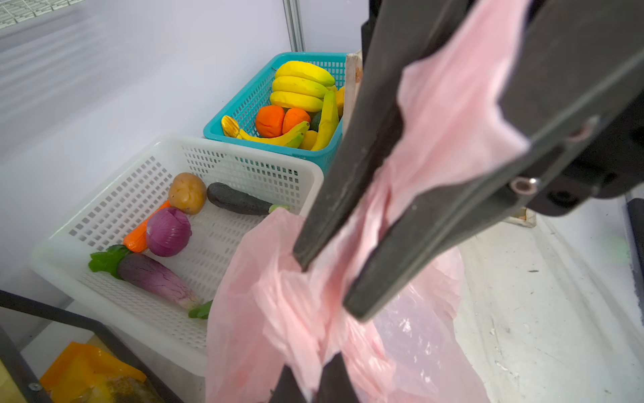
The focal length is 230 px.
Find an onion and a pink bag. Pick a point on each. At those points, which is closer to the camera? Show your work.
Onion: pixel (168, 232), depth ≈ 35.0 cm
Pink bag: pixel (300, 325), depth ≈ 7.7 cm
Comparison: 7.7 < 35.0
Closer to the camera: pink bag
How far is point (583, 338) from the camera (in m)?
0.263
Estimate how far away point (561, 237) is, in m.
0.334
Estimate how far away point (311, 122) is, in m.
0.493
